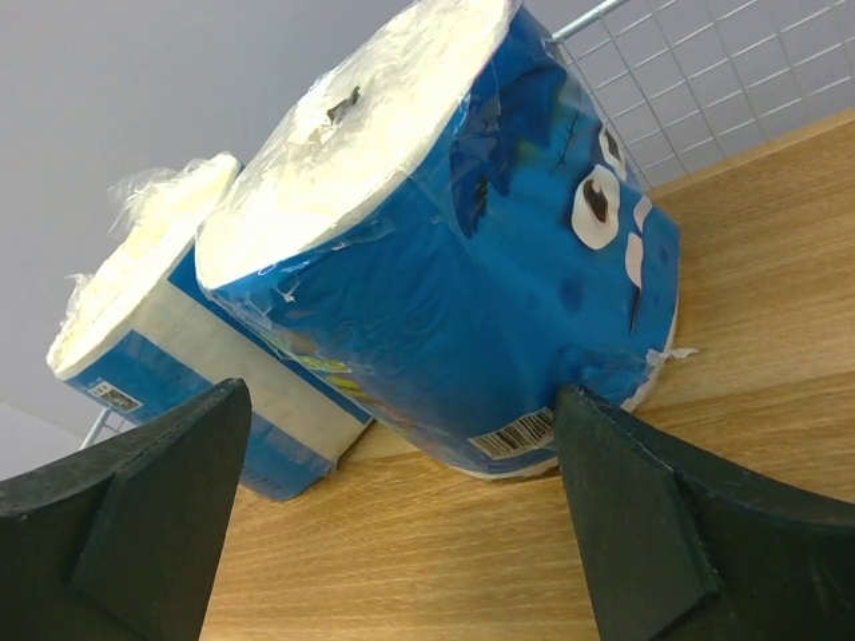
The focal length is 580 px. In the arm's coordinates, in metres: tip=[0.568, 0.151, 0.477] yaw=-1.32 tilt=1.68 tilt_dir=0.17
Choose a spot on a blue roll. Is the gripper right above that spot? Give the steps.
Blue roll: at (438, 243)
Going straight down, the gripper lands at: (434, 416)
Gap right in the picture: about 0.035 m
Gap up in the picture: about -0.003 m
Picture right, in the arm's axes = (cos(yaw), sin(yaw)) = (cos(-1.32), sin(-1.32)) = (0.248, -0.969)
Picture up, in the arm's axes = (-sin(yaw), cos(yaw)) = (0.969, 0.248)
Move = gap right * picture right + gap up * picture up = 0.035 * (0.248, -0.969) + (-0.003) * (0.969, 0.248) = (0.006, -0.035) m
Goal = tip + move = (0.568, 0.151) + (0.006, -0.035) = (0.574, 0.116) m
Length of the move = sqrt(0.006^2 + (-0.035)^2) = 0.036 m
Lined up (within 0.02 m)? 0.036 >= 0.02, so no
